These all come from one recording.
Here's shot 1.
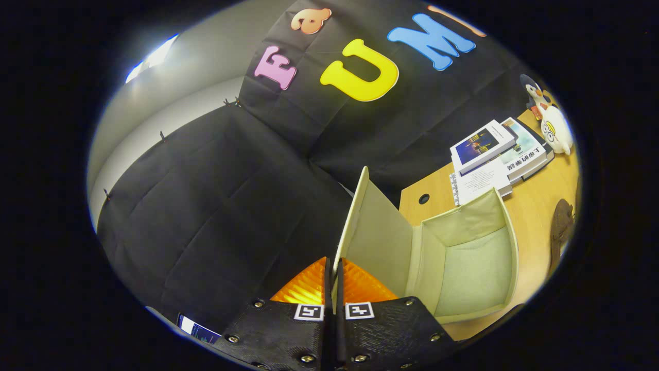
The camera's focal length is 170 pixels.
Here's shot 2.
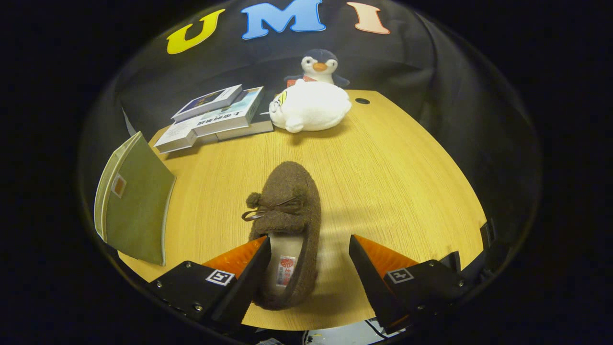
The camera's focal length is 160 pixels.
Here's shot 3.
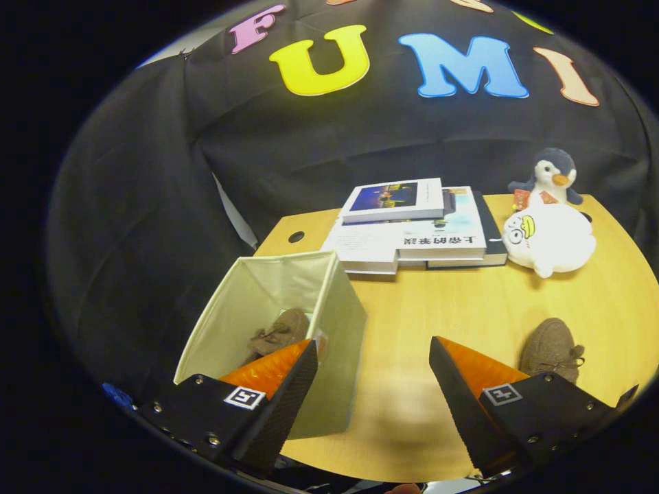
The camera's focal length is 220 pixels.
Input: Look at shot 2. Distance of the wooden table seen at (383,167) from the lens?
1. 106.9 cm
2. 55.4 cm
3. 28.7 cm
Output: 3
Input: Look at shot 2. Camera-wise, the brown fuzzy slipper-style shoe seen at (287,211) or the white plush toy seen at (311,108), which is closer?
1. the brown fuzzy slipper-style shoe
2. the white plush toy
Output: 1
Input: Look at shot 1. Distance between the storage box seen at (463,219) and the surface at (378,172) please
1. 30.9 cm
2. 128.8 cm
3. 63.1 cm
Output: 3
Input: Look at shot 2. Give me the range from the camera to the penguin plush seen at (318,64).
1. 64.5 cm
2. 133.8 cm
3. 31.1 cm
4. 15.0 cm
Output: 3
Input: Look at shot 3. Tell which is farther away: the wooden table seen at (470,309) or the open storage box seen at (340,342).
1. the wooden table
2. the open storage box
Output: 1
